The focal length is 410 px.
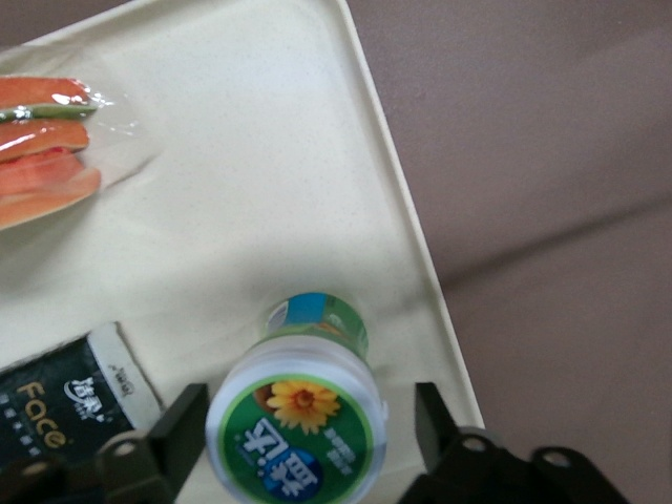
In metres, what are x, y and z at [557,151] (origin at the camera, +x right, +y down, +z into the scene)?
(0.100, -0.047, 0.186)

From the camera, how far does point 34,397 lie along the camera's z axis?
0.573 feet

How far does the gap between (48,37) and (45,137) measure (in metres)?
0.05

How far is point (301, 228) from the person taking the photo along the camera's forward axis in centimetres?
19.0

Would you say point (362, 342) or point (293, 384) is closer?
point (293, 384)

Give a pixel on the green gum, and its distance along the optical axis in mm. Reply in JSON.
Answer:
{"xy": [299, 426], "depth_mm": 113}

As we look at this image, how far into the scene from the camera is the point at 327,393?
11.1 cm

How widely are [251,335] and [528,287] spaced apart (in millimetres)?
137

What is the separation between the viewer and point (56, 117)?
0.17 m

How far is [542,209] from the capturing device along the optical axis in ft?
0.62

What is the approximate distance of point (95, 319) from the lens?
198 mm

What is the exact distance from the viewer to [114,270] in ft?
0.64

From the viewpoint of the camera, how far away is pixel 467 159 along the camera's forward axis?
186 millimetres

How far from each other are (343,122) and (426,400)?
12.2cm

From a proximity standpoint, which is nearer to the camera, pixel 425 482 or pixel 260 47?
pixel 425 482

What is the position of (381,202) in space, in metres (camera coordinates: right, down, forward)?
(0.019, -0.023, 0.187)

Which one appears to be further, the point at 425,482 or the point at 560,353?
the point at 560,353

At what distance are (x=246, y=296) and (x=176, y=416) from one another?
0.270 ft

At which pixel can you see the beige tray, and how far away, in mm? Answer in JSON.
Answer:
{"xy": [264, 189], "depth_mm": 187}
